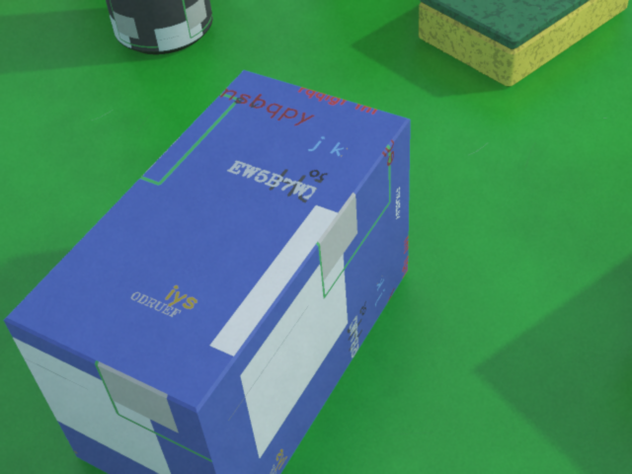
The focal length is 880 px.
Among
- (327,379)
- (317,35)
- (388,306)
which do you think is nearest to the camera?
(327,379)

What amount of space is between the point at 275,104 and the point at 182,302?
88 mm

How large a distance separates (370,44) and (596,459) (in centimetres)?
24.7

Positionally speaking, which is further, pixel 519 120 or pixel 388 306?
pixel 519 120

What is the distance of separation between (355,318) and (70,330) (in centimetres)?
10.7

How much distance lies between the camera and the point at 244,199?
0.271 meters

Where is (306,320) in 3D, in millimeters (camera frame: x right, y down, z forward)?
(-3, 25, 268)

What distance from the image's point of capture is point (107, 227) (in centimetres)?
26.6

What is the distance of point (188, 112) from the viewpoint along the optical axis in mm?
427

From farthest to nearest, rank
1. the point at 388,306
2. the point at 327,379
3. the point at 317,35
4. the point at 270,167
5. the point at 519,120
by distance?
the point at 317,35
the point at 519,120
the point at 388,306
the point at 327,379
the point at 270,167

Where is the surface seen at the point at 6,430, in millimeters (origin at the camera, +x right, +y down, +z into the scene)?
(-110, 68, 312)

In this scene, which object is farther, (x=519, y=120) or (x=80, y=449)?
(x=519, y=120)

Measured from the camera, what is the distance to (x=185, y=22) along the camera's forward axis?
44.8cm

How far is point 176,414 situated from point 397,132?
0.117 m

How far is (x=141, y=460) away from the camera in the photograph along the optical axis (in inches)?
10.60

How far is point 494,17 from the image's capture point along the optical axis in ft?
1.360

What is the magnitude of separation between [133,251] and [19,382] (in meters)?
0.100

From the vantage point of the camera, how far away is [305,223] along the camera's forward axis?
26.2cm

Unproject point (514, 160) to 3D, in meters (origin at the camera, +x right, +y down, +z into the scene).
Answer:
(0.088, -0.034, 0.389)

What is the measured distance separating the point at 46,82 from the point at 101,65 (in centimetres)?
2.9

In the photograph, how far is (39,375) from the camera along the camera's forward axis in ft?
0.863

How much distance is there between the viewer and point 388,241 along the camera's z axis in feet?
1.032
